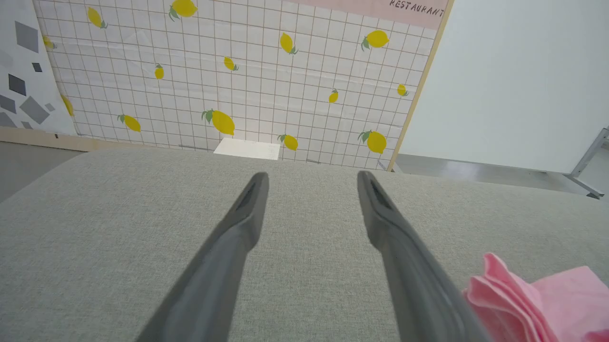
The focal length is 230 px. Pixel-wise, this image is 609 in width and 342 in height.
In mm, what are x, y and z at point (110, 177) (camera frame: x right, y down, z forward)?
(-259, 20, 308)

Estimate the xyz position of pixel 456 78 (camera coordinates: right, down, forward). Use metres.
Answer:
(0.640, -0.351, 0.950)

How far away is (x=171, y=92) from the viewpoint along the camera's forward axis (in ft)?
2.634

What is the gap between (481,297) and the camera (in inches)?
6.63

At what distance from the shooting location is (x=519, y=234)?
30.2cm

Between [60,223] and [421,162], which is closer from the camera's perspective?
[60,223]

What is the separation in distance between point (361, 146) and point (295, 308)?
79.0 cm

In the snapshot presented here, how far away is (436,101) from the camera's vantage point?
100.0 centimetres

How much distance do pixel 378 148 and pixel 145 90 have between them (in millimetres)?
879

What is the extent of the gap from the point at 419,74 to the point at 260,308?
0.847 metres

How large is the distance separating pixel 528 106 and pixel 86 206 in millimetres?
1517

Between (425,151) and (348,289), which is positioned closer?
(348,289)

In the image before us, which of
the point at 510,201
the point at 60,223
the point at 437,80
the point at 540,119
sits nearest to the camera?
the point at 60,223

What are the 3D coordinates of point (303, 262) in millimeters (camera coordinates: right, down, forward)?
(2, 97, 224)

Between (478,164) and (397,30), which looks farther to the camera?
(478,164)

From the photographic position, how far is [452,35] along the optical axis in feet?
2.836

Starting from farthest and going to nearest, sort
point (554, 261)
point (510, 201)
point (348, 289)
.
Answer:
point (510, 201) > point (554, 261) > point (348, 289)

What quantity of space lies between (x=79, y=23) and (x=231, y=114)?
52.6 centimetres

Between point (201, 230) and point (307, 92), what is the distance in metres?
0.660

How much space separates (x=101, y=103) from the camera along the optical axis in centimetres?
81.7

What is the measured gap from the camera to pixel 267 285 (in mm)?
200

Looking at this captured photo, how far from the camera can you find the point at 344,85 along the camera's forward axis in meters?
0.797

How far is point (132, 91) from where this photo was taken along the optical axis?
79.7cm
